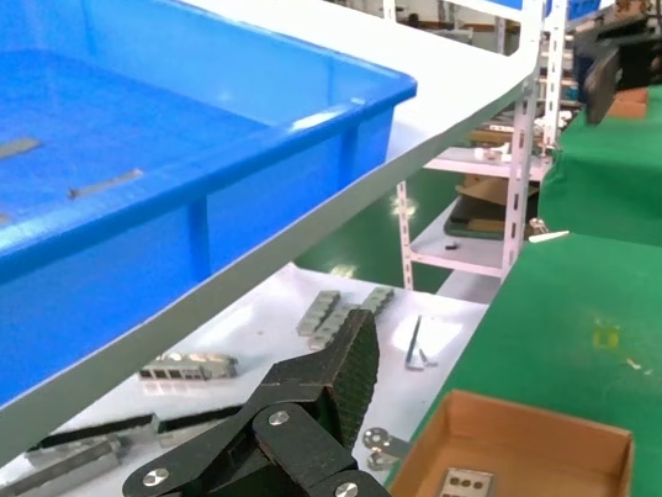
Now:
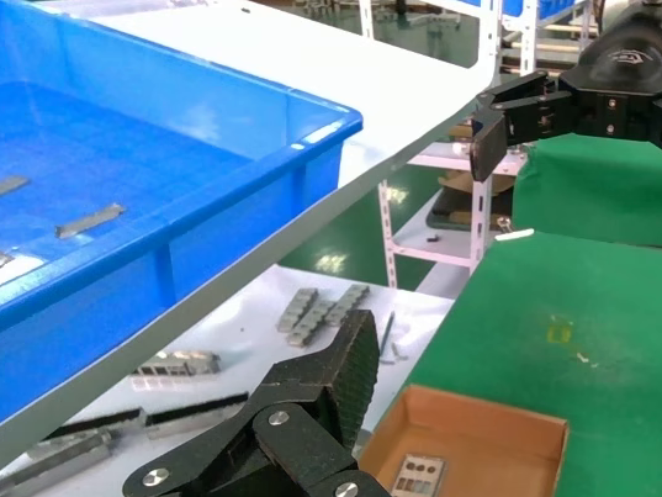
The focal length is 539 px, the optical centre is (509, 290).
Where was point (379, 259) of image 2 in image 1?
[395, 267]
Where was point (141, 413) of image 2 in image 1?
[153, 419]
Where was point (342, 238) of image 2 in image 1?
[354, 247]
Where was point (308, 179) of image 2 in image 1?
[358, 146]
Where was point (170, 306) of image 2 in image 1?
[204, 278]
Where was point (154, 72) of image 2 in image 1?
[183, 33]
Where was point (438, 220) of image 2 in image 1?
[456, 227]
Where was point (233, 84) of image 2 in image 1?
[271, 46]
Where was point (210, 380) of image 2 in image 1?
[226, 385]
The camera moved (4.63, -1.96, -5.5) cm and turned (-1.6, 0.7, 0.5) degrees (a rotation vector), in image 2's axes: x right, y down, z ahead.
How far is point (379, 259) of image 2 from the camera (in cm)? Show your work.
Same point in image 1: (395, 267)
Lens distortion: small
With the camera's turn undone = (395, 267) rotated by (1.6, -0.7, -0.5) degrees = (388, 253)
Disparity in x = 388 - 379 = 9 px, too small to triangulate
Depth ≈ 225.6 cm
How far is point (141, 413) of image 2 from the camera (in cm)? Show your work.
Same point in image 1: (153, 419)
Lens distortion: small
With the camera's turn undone = (153, 419) rotated by (1.6, -0.7, -0.5) degrees = (147, 407)
Disparity in x = 147 - 141 = 6 px, too small to triangulate
Depth ≈ 71.5 cm
